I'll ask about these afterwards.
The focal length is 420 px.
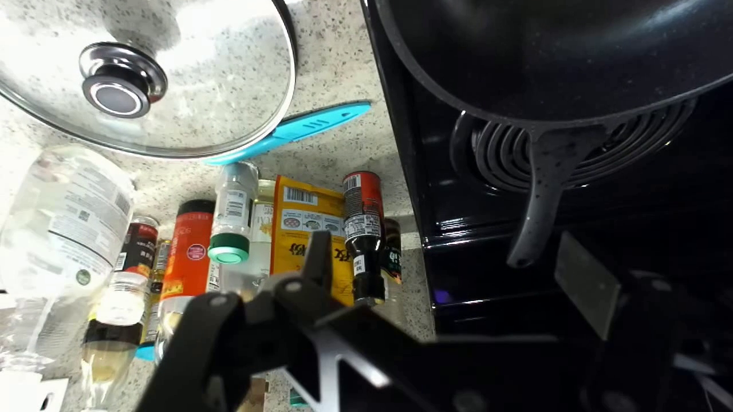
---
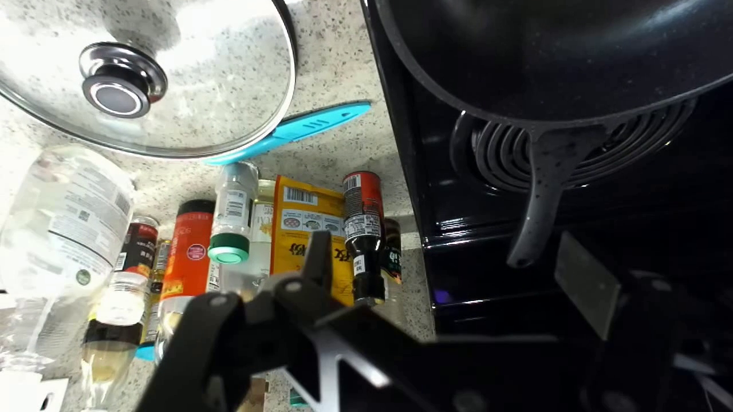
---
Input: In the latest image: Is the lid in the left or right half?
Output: left
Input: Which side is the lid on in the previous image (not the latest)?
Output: left
